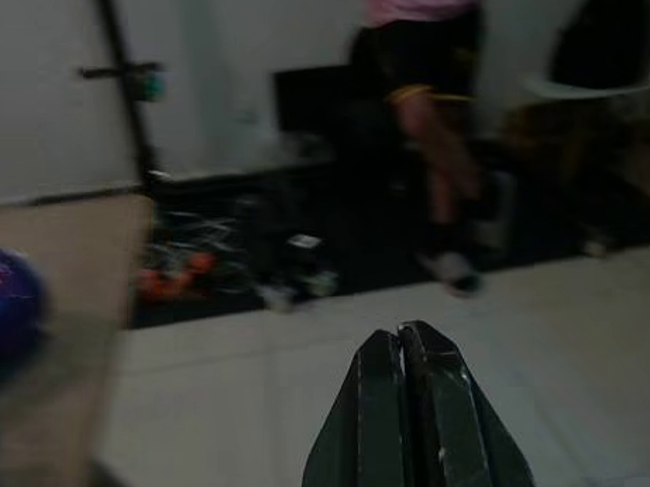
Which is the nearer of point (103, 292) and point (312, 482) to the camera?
point (312, 482)

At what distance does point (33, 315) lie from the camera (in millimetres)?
282

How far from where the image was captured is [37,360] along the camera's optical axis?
0.288 metres

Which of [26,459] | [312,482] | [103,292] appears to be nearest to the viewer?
[312,482]

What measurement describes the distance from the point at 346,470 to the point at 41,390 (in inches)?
9.57

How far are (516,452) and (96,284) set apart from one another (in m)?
0.320

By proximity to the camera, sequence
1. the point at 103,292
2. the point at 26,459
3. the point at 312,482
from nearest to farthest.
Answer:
the point at 312,482, the point at 26,459, the point at 103,292

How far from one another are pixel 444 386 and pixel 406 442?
1.1 centimetres

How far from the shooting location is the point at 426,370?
84mm

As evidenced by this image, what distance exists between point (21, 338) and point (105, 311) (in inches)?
1.93

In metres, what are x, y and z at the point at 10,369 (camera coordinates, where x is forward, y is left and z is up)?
(0.283, 0.150, -0.060)

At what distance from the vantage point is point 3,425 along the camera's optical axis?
251mm

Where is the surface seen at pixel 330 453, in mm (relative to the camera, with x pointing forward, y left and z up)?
(73, -1, -27)

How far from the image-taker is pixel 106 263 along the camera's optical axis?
370 mm

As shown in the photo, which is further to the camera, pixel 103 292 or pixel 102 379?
pixel 103 292

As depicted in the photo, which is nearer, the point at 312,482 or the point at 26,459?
the point at 312,482

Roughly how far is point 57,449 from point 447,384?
21.2cm

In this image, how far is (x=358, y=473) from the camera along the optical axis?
0.222ft

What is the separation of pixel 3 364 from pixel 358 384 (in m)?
0.260

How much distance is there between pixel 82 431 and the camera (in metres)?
0.247

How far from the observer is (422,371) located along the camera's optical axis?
84 millimetres

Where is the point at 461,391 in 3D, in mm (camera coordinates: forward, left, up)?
(79, -19, -21)

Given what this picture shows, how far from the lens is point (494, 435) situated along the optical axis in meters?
0.074
